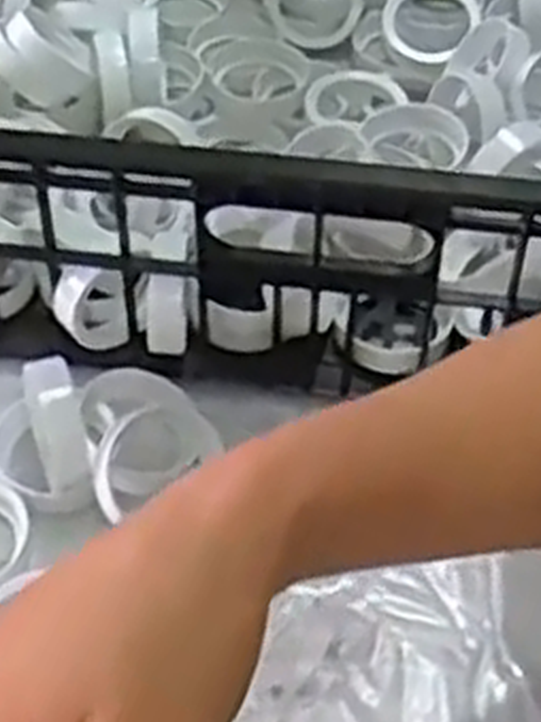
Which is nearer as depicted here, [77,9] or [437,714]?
[437,714]

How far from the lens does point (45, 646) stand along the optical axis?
30.4 centimetres

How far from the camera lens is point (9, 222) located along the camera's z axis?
0.582 m

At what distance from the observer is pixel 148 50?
671 mm

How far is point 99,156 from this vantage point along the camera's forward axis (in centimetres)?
50.9

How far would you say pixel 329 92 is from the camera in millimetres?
707

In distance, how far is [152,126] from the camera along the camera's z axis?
62.5 centimetres

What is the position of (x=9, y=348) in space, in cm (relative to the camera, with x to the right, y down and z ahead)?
(-11.9, -0.6, 60.9)

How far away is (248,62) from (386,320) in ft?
0.601

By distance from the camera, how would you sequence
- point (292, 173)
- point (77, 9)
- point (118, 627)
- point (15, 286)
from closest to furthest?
point (118, 627) → point (292, 173) → point (15, 286) → point (77, 9)

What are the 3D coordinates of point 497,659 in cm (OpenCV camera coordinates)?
(8.6, 11.1, 52.6)

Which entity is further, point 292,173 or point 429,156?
point 429,156

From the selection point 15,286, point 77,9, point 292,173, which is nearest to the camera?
point 292,173

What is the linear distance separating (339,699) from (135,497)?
0.367 feet

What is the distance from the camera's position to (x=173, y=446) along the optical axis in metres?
0.568

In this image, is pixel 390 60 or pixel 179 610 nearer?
pixel 179 610

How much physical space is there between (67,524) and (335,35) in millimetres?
353

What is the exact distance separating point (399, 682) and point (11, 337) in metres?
0.230

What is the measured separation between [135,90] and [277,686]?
31.2 cm

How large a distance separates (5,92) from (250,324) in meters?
0.185

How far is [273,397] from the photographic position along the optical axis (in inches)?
23.64

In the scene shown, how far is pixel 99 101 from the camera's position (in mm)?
668

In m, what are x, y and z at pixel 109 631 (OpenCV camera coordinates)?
(-0.036, 0.059, 0.305)
